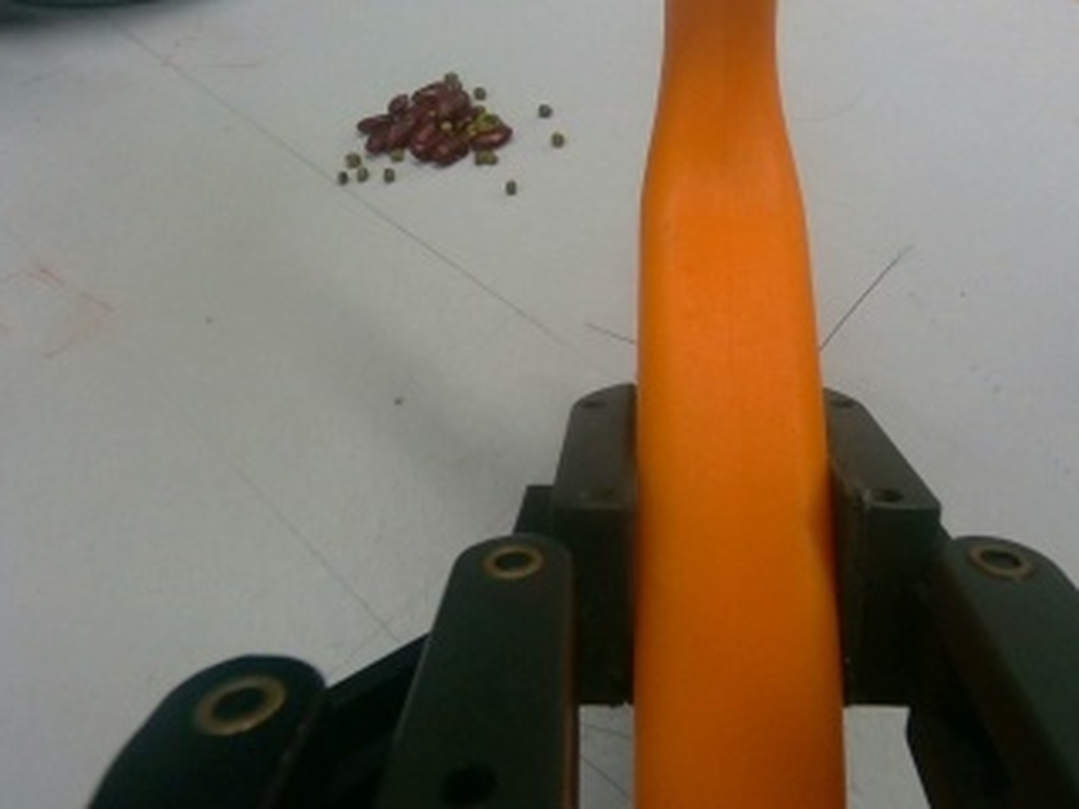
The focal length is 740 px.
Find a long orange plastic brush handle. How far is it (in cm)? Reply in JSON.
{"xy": [740, 658], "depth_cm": 7.6}
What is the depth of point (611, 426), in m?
0.10
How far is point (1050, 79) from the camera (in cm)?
30.2
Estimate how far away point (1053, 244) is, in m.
0.25
